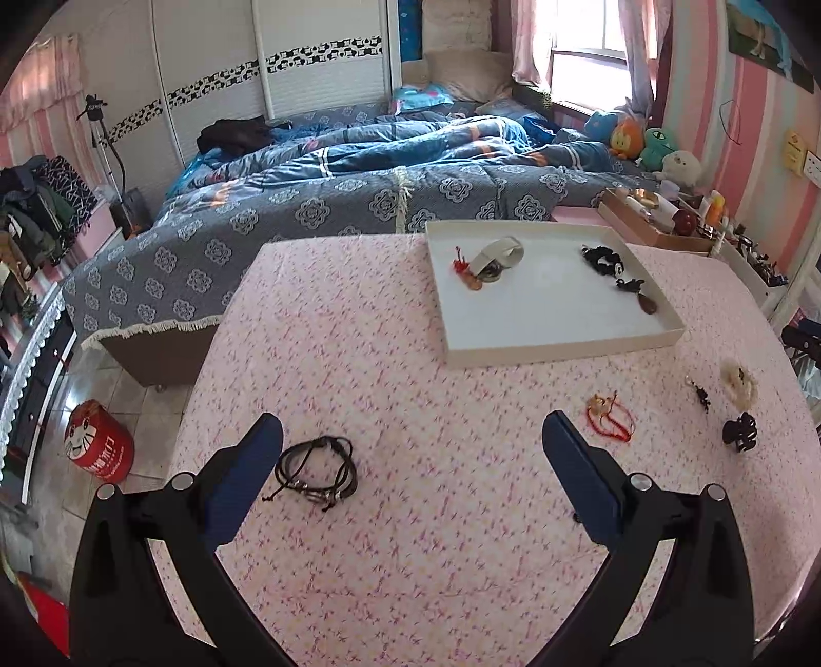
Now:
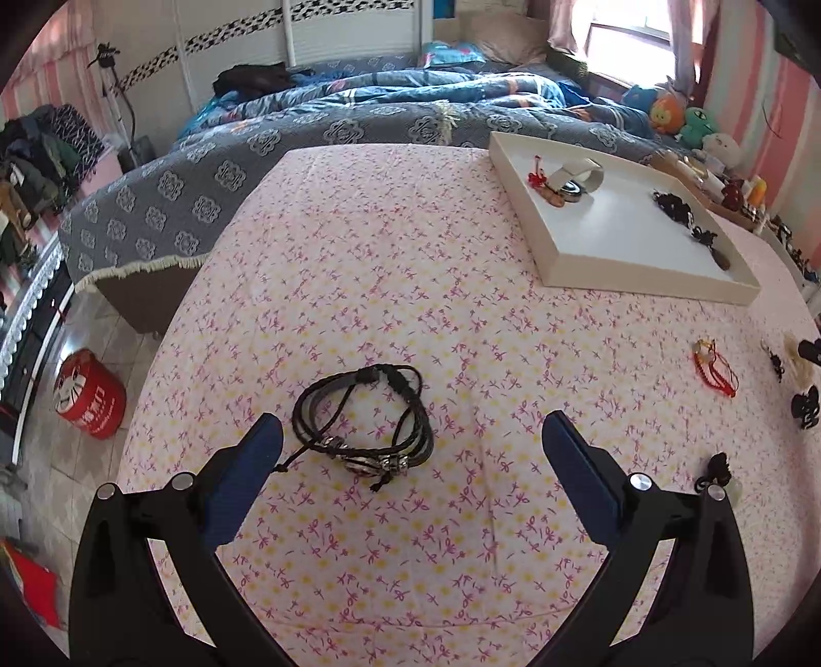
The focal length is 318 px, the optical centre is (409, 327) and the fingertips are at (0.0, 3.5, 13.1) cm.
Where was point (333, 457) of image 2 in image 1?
[300, 492]
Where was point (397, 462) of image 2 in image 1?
[334, 495]
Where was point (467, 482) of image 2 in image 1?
[379, 508]
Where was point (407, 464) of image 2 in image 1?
[341, 495]
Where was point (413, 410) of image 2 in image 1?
[346, 464]
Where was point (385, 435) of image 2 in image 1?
[330, 479]
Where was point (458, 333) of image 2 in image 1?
[378, 412]
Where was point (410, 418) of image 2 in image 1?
[344, 469]
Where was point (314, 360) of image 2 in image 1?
[288, 433]
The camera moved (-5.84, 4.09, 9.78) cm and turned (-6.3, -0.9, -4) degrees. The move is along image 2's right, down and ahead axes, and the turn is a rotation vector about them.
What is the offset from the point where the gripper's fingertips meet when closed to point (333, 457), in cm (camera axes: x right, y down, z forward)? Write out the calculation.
In image 1: (300, 492)
Lens distortion: too large to triangulate
Depth by eye ≈ 14.3 cm
Right of the camera ≈ -3.7 cm
Down from the camera ≈ 6.3 cm
From the fingertips = (right, down, depth) - fingertips = (-3.7, 6.3, 14.3) - (0.0, 3.5, 13.1) = (-3.7, 2.8, 1.2) cm
Between the fingers? no
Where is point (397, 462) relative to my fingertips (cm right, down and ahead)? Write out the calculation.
In image 1: (334, 495)
Lens distortion: too large to triangulate
Depth by eye ≈ 13.6 cm
Right of the camera ≈ -0.6 cm
Down from the camera ≈ 6.2 cm
From the fingertips = (right, down, depth) - fingertips = (-0.6, 6.2, 13.6) - (0.0, 3.5, 13.1) = (-0.6, 2.7, 0.5) cm
Between the fingers? no
